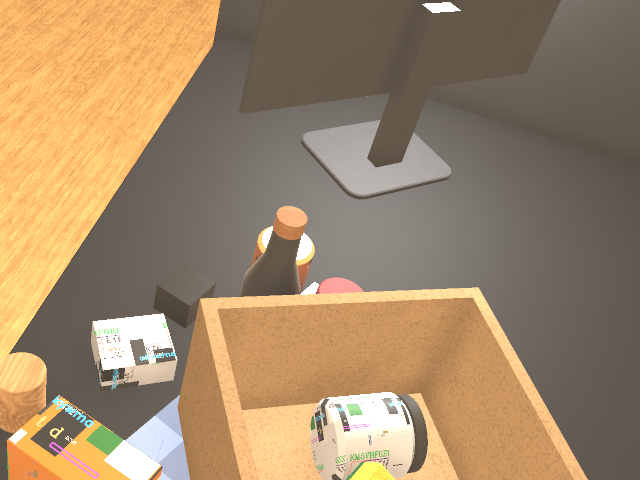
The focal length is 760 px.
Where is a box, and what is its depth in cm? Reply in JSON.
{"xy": [133, 351], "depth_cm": 80.6}
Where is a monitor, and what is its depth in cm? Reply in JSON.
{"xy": [384, 61], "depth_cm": 110.4}
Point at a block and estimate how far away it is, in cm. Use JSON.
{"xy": [182, 294], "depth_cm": 87.9}
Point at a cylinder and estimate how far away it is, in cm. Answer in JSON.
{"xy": [21, 389], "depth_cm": 70.6}
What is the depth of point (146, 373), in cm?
81.0
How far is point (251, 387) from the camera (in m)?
0.80
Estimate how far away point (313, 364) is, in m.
0.80
